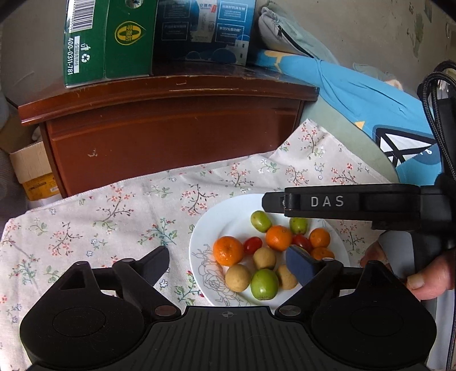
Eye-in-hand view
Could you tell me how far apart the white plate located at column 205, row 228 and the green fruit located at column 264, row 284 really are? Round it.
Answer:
10 centimeters.
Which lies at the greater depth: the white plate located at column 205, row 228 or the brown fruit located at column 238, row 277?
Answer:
The white plate.
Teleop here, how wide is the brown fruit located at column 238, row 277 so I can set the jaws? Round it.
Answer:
3 centimeters.
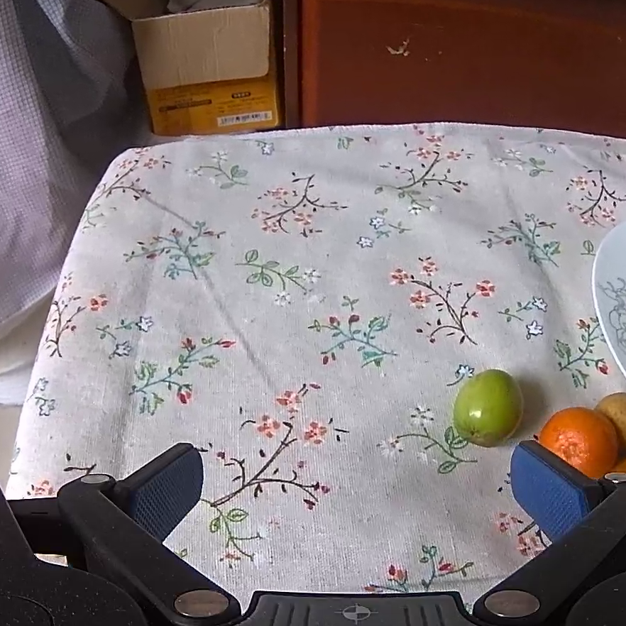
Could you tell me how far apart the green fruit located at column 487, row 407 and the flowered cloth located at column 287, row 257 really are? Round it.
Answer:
14 centimeters.
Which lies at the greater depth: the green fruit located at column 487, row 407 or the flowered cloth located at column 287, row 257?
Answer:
The flowered cloth.
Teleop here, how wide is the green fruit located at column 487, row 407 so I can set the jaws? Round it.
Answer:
3 centimeters.
